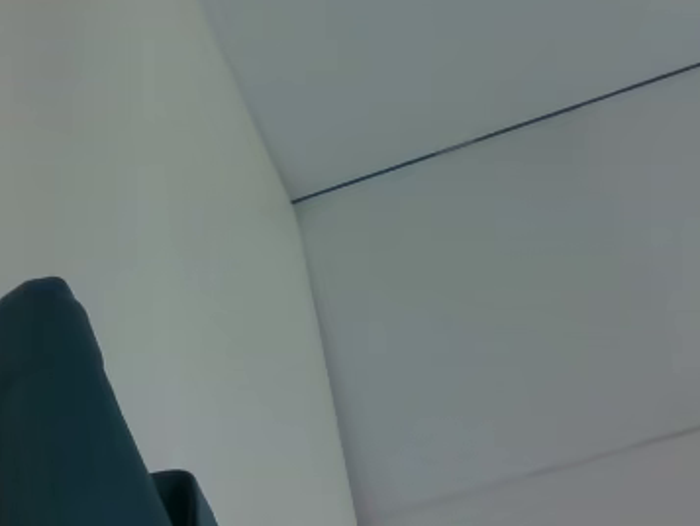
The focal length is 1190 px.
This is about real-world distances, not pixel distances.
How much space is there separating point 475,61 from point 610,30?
0.12 metres

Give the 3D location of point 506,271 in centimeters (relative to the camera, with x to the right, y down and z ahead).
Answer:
(14.5, 0.8, 113.2)

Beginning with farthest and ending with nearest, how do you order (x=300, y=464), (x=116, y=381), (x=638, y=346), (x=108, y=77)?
(x=638, y=346)
(x=300, y=464)
(x=108, y=77)
(x=116, y=381)

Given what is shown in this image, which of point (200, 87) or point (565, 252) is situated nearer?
point (200, 87)

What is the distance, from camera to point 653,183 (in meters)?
1.13

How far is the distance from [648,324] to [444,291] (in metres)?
0.19

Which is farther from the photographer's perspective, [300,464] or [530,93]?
[530,93]

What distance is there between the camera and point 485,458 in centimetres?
103.5

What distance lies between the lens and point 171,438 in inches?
21.61

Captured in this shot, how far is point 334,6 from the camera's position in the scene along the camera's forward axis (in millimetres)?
1060

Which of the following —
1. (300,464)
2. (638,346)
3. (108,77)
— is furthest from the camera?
(638,346)

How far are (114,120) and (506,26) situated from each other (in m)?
0.57

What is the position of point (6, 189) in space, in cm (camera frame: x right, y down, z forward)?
(-12.7, -2.7, 43.3)

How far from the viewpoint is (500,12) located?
1100mm

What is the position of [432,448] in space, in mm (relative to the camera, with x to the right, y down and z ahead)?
(71, 162, 1055)

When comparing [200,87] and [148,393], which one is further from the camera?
[200,87]

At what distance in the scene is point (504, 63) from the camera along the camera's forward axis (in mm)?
1148

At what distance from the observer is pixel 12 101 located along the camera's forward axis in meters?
0.47

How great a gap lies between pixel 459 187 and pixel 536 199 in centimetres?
7.8

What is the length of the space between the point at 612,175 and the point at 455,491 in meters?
0.34

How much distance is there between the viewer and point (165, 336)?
23.40 inches

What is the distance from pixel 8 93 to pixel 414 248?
73.9cm

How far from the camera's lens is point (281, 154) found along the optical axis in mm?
1189
